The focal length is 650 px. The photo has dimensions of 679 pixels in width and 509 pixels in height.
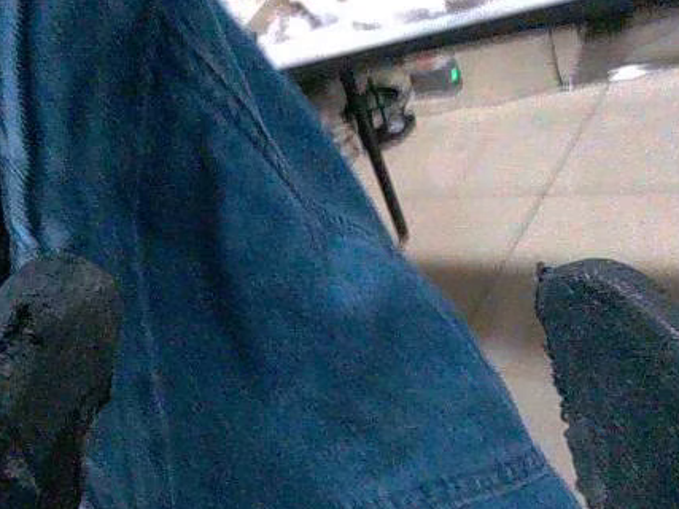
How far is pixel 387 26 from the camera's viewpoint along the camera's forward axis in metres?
0.550

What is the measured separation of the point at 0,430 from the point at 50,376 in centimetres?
1.1

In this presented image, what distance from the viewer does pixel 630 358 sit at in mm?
81

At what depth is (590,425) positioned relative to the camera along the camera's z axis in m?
0.090

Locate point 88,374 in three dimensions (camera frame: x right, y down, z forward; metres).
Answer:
(-0.033, 0.016, 0.082)

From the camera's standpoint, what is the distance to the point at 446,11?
511 mm

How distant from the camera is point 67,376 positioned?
7.6 cm

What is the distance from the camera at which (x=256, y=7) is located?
72.2 cm

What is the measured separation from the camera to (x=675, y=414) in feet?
0.237

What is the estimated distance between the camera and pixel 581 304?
0.302 ft

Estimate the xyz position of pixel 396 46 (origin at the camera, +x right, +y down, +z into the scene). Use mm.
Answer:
(45, -169, 519)

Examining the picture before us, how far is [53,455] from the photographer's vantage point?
0.231 feet

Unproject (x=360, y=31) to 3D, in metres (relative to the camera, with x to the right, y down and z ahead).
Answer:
(0.018, -0.203, 0.578)
